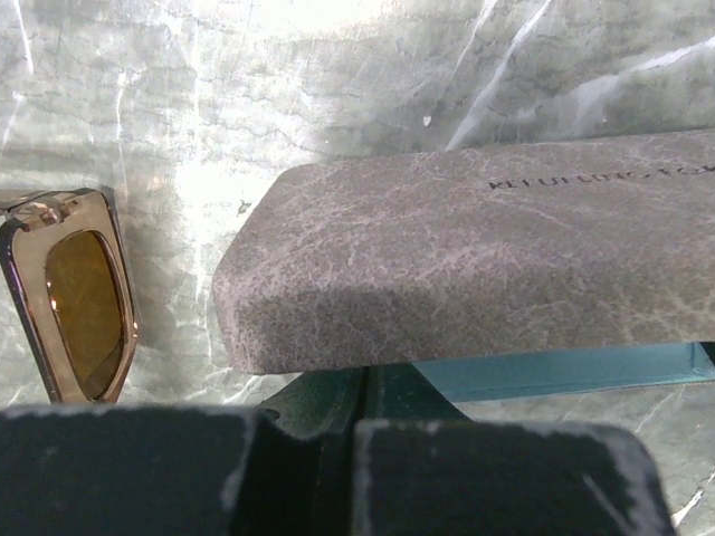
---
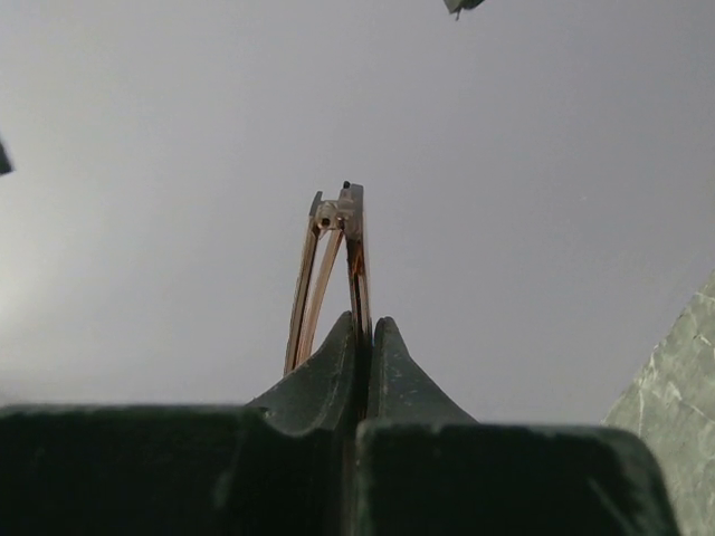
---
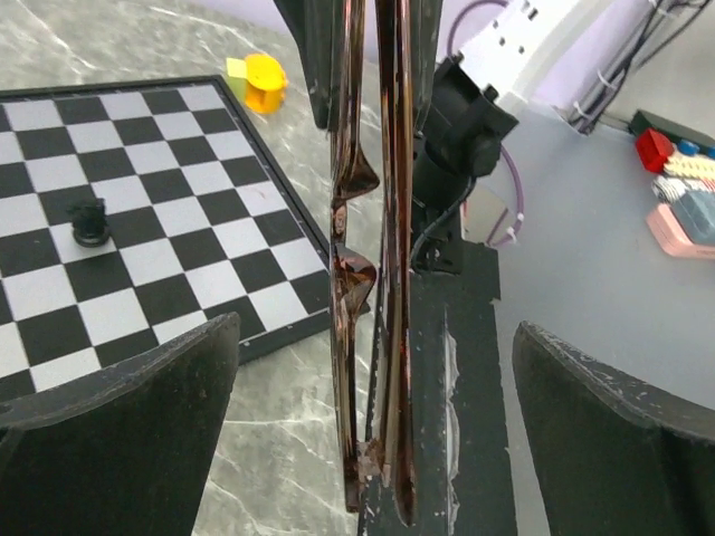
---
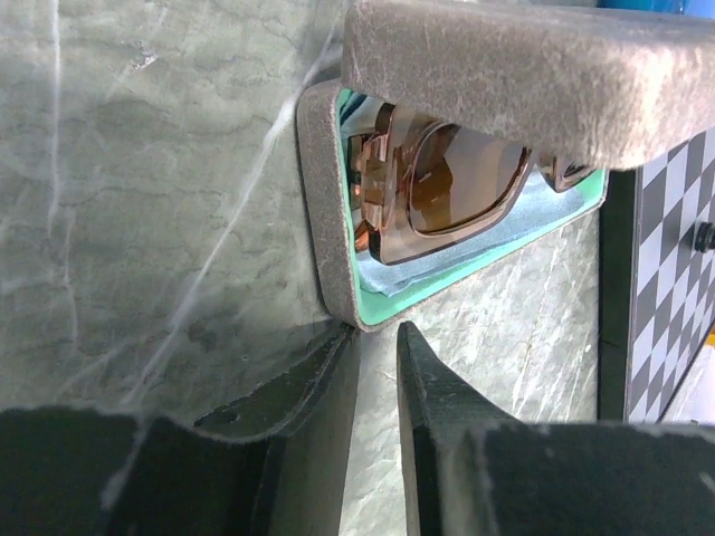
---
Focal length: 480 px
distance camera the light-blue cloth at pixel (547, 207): 196 millimeters
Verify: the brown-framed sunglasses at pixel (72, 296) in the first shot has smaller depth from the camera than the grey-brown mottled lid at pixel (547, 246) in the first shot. no
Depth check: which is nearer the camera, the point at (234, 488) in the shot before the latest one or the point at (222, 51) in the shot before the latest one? the point at (234, 488) in the shot before the latest one
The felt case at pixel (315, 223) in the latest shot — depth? 128 millimeters
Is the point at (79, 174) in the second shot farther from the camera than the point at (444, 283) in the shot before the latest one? yes
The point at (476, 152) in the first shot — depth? 125 millimeters
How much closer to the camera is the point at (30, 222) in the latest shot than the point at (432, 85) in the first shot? 44 millimeters
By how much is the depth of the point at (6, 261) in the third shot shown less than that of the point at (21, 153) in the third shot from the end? 275 millimeters
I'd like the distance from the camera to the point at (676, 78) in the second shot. 453 millimeters
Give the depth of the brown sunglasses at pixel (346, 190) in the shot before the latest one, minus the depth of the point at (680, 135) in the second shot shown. -353 millimeters
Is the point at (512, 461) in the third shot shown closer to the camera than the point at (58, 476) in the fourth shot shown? no
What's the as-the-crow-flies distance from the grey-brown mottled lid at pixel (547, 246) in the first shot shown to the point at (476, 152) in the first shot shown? 62 millimeters
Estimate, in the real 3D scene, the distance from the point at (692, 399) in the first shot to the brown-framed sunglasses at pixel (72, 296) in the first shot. 212 millimeters
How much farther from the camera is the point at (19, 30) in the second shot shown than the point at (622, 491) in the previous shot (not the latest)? 493 millimeters
